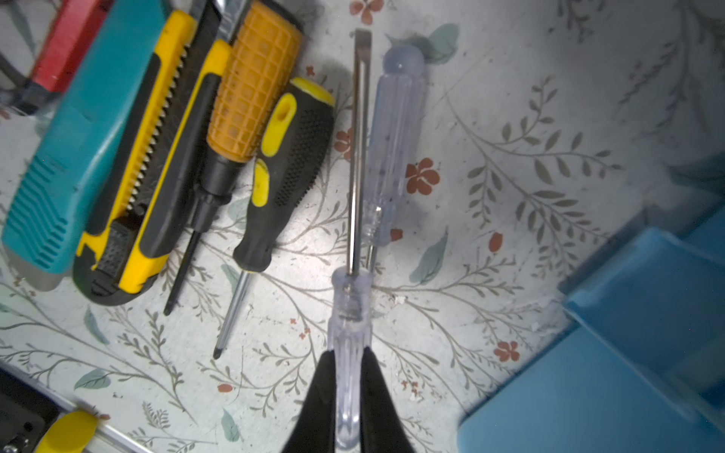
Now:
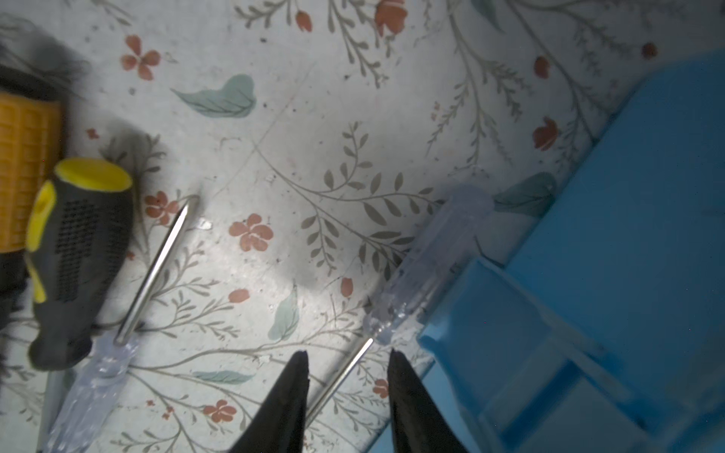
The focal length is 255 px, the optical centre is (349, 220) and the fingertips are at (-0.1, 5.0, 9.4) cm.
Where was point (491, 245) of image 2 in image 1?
[661, 220]
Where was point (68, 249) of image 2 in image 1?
[299, 153]
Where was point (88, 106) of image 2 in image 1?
[313, 46]
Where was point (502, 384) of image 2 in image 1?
[694, 350]
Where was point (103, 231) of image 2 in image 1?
[320, 141]
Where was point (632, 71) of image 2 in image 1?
out of view
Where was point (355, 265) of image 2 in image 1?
[510, 221]
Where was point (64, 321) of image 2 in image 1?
[265, 228]
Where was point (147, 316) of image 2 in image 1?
[311, 242]
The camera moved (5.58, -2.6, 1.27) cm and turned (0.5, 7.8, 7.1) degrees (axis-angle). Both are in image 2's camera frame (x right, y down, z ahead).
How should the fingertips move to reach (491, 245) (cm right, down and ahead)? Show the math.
Same point in image 1: (661, 220)
Lens distortion: small
Without the rotation = (661, 220) rotated by (-0.5, -7.8, -7.1) degrees = (584, 191)
Parallax in x = 584 - 491 = 93 px
Pixels from centre = 584 - 349 = 235 px
Depth = (focal length · move right - pixels from centre · move ahead) / parallax = (255 · 5.58 - 235 · 1.27) / 93 = (1422.9 - 298.45) / 93 = 1124.45 / 93 = 12.1 cm
Right of the camera = (x - centre x) · depth / focal length = (491 - 349) · 12.1 / 255 = 6.7 cm
Down from the camera = (y - centre y) · depth / focal length = (245 - 220) · 12.1 / 255 = 1.2 cm
Offset = (right, down, depth) - fingertips = (6.7, 1.2, 12.1) - (-0.1, 5.0, 9.4) = (6.8, -3.8, 2.7) cm
Would closing now pinch that exact spot? no
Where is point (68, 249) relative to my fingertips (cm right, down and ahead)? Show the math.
Same point in image 1: (299, 153)
Lens distortion: small
Without the rotation = (299, 153) rotated by (-0.5, -7.8, -7.1) degrees = (254, 162)
Parallax in x = 254 - 68 = 186 px
Pixels from centre = 254 - 349 = -95 px
Depth = (focal length · move right - pixels from centre · move ahead) / parallax = (255 · 5.58 - (-95) · 1.27) / 186 = (1422.9 - (-120.65)) / 186 = 1543.55 / 186 = 8.3 cm
Right of the camera = (x - centre x) · depth / focal length = (68 - 349) · 8.3 / 255 = -9.1 cm
Down from the camera = (y - centre y) · depth / focal length = (249 - 220) · 8.3 / 255 = 0.9 cm
Offset = (right, down, depth) - fingertips = (-9.1, 0.9, 8.3) - (-0.1, 5.0, 9.4) = (-9.0, -4.1, -1.1) cm
Would closing now pinch that exact spot? no
